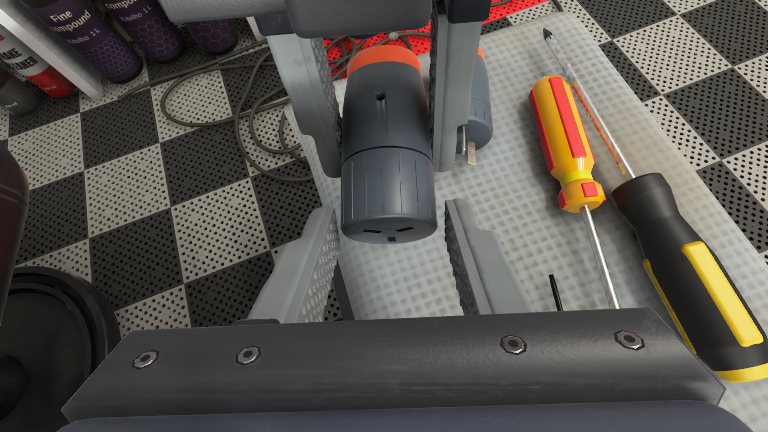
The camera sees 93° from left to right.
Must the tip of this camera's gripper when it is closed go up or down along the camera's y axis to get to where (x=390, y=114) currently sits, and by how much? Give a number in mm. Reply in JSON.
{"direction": "up", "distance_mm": 45}

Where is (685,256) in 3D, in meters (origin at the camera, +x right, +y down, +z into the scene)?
(0.161, 0.022, 0.195)

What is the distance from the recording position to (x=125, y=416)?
0.063 m

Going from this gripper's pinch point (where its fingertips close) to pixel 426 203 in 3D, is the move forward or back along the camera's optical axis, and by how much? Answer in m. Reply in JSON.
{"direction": "back", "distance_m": 0.019}

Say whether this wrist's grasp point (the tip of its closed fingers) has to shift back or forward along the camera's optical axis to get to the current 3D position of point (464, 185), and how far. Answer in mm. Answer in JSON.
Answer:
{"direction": "forward", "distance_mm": 90}

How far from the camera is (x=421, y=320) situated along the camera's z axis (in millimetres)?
75

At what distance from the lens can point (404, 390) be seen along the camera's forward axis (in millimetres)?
61

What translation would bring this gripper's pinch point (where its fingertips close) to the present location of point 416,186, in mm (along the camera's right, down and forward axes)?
(10, -15, -20)

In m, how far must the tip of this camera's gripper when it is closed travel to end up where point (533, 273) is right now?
0.115

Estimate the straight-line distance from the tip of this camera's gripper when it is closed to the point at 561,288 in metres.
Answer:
0.127

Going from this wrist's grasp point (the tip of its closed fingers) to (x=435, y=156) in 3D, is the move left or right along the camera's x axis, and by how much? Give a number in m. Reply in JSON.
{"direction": "right", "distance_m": 0.020}

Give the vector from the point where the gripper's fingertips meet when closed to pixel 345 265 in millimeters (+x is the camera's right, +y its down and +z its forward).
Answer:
(-29, 31, 86)

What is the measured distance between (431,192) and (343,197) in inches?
1.44

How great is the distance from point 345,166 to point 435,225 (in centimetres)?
4.5

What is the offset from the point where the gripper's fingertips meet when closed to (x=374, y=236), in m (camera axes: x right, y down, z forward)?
(-0.007, 0.006, -0.004)

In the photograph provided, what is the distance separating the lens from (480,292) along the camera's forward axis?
0.333 ft

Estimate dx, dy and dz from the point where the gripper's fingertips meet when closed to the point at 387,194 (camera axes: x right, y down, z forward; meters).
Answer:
(-0.002, -0.011, -0.024)

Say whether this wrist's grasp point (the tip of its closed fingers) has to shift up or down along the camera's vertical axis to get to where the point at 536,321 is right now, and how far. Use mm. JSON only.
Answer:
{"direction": "down", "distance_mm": 18}

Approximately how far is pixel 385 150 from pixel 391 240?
0.044m

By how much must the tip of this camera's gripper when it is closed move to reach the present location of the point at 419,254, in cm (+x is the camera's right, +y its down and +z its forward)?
(2.0, 2.2, 7.4)
